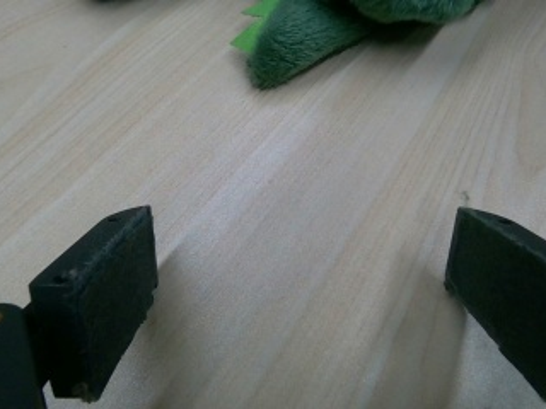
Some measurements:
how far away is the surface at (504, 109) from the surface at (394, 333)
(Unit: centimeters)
9.3 cm.
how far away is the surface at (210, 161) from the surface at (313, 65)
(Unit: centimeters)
5.8 cm.
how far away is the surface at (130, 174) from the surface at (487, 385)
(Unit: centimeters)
11.6 cm.
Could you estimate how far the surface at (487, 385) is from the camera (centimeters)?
9.1 cm.
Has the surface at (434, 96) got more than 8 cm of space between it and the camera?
Yes.
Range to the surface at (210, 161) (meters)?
0.122 m.
